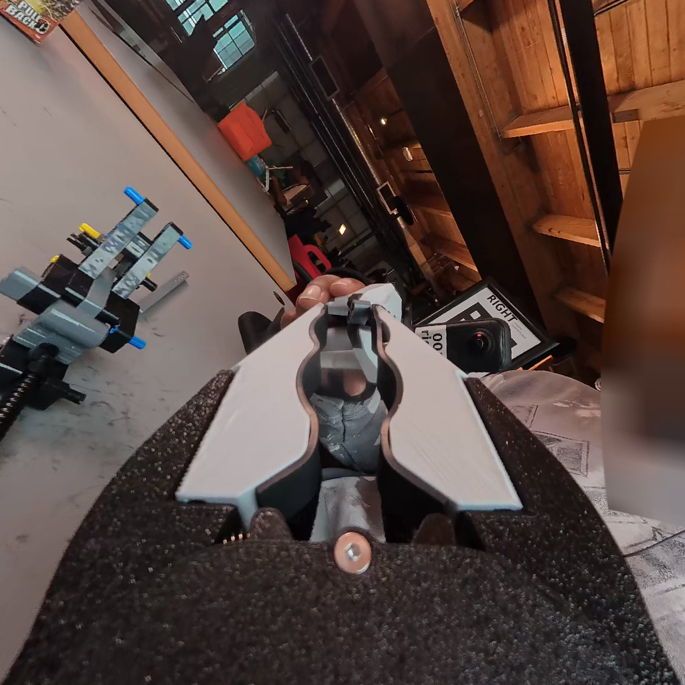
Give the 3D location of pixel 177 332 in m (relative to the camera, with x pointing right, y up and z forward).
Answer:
(-0.136, 0.009, 0.274)

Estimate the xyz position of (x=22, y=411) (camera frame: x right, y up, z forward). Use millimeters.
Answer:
(-132, -28, 138)

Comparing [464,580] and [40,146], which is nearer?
[464,580]

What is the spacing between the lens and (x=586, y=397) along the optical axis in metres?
0.34

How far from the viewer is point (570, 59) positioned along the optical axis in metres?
2.29

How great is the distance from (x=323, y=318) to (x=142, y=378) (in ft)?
0.48

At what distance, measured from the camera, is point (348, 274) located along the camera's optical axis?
0.836ft

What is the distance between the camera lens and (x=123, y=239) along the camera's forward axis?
169 mm

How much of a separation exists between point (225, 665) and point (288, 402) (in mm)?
51

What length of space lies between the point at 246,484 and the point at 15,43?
0.54 meters

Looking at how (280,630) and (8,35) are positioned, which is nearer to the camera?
(280,630)

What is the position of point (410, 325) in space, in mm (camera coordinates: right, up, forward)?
(58, 15, 277)

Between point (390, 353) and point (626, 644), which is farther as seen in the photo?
point (390, 353)

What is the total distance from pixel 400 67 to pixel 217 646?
4.54m

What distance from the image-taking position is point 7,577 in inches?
4.16

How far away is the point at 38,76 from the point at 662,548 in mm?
663

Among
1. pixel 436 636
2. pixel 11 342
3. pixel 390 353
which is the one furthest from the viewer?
pixel 11 342

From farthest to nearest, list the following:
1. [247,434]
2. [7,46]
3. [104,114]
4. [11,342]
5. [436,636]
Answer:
[104,114]
[7,46]
[11,342]
[247,434]
[436,636]

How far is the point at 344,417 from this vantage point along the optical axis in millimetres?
343

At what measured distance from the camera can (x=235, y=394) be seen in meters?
0.09

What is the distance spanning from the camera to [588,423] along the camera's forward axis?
0.992ft

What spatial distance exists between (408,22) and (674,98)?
8.183 feet

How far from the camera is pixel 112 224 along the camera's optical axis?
28.9 cm
